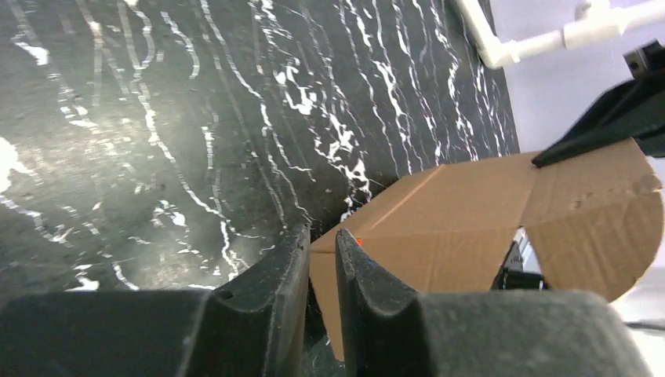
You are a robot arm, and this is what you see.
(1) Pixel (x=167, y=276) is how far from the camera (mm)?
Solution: That's 199 mm.
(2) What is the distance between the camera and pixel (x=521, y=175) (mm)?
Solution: It's roughly 244 mm from the lens.
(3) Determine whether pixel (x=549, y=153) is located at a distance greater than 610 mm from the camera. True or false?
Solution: false
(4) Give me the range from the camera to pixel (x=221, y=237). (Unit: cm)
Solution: Around 22.4 cm.
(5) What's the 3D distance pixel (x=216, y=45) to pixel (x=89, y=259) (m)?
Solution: About 0.151 m, straight-line.
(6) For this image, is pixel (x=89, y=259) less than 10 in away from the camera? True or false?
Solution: true
